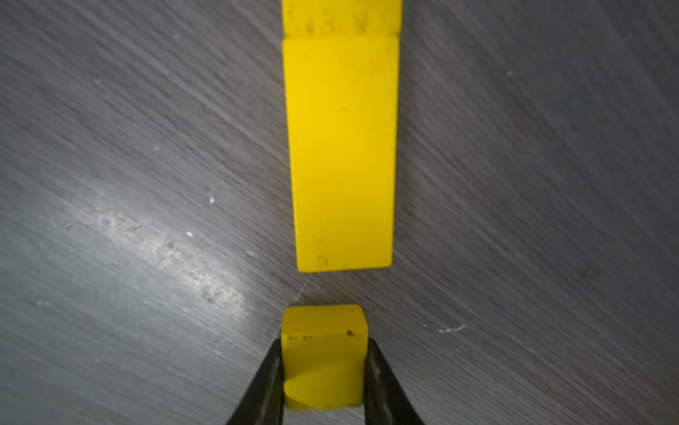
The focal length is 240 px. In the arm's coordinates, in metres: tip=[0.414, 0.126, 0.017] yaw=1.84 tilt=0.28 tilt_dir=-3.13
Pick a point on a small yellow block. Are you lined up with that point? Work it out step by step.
Small yellow block: pixel (324, 362)
Spot straight below the gripper: (330, 349)
Offset right in the image ≈ -0.003 m
Offset up in the image ≈ 0.007 m, after correcting for the viewing angle (in raw pixels, the point is below the landing spot)
Image right, in the arm's axes = (cos(yaw), sin(yaw)) = (cos(1.84), sin(1.84)) = (-0.266, 0.964)
Image up, in the arm's axes = (-sin(yaw), cos(yaw)) = (-0.964, -0.266)
Move = offset right × image right + offset up × image up = -0.003 × (-0.266, 0.964) + 0.007 × (-0.964, -0.266) = (-0.006, -0.005) m
New position = tip + move = (0.414, 0.126) + (-0.006, -0.005) = (0.408, 0.121) m
Distance to move = √((-0.006)² + (-0.005)²) = 0.008 m
Lined up (within 0.02 m)? 0.008 < 0.02, so yes
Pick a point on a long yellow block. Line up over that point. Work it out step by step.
Long yellow block: pixel (341, 155)
Spot straight below the gripper: (330, 349)
Offset right in the image ≈ 0.002 m
Offset up in the image ≈ 0.070 m
Image right, in the arm's axes = (cos(yaw), sin(yaw)) = (cos(1.84), sin(1.84)) = (-0.266, 0.964)
Image up, in the arm's axes = (-sin(yaw), cos(yaw)) = (-0.964, -0.266)
Move = offset right × image right + offset up × image up = 0.002 × (-0.266, 0.964) + 0.070 × (-0.964, -0.266) = (-0.068, -0.017) m
New position = tip + move = (0.414, 0.126) + (-0.068, -0.017) = (0.346, 0.109) m
Distance to move = √((-0.068)² + (-0.017)²) = 0.070 m
Lined up before the move (within 0.02 m)? 0.070 ≥ 0.02, so no
